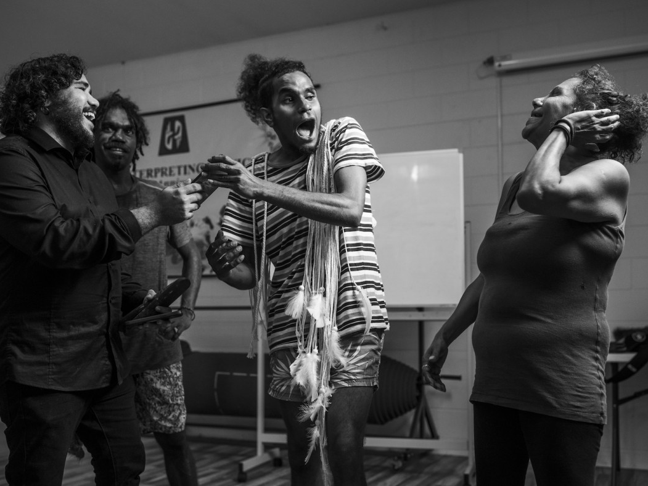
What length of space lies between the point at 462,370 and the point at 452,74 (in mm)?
1881

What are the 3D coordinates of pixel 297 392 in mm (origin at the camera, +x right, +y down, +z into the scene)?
(-62, 347, 1567)

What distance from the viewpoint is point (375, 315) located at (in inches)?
62.4

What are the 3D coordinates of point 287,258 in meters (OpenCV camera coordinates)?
(-0.09, 0.04, 1.69)

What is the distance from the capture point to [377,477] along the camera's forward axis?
3660 mm

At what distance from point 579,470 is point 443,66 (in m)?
3.44

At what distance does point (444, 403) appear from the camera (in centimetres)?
426

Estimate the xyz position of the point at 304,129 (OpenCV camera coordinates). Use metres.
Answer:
(-0.05, -0.29, 1.71)

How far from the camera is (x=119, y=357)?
1.72m

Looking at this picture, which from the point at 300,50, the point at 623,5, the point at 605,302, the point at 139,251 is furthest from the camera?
the point at 300,50

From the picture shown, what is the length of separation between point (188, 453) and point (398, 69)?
9.76ft

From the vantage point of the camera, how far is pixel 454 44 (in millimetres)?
4351

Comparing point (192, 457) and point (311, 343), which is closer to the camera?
point (311, 343)

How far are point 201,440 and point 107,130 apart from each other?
2885 millimetres

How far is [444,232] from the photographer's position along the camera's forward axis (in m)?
3.80

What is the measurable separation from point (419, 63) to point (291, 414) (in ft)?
11.0

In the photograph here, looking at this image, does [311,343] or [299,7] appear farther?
[299,7]

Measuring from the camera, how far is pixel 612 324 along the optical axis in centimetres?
399

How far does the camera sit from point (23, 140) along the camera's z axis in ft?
5.42

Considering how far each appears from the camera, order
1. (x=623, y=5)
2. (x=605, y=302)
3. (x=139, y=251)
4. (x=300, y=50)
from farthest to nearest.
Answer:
(x=300, y=50) > (x=623, y=5) > (x=139, y=251) > (x=605, y=302)

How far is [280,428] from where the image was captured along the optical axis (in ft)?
15.2

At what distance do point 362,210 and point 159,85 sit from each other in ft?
13.7

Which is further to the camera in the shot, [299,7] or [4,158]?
[299,7]
